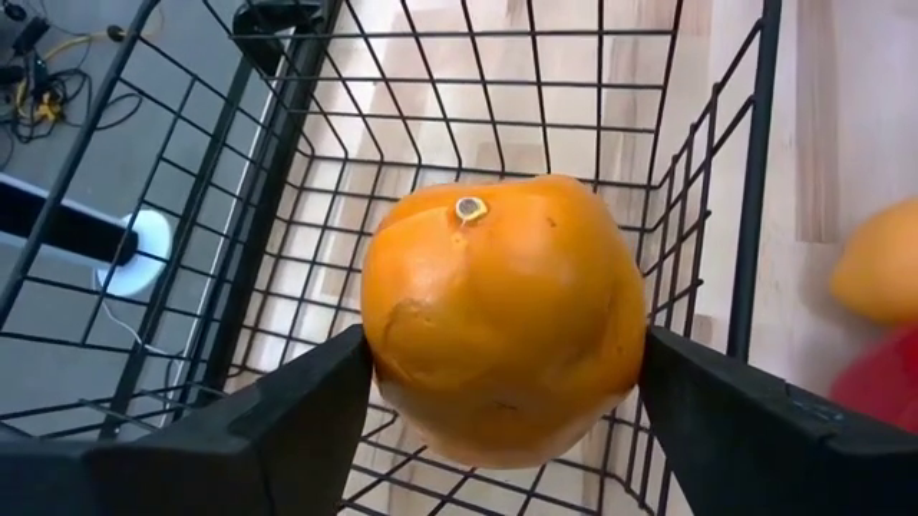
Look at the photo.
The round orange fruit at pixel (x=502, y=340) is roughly 2.3 inches across.
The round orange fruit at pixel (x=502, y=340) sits 3.2 inches from the camera.
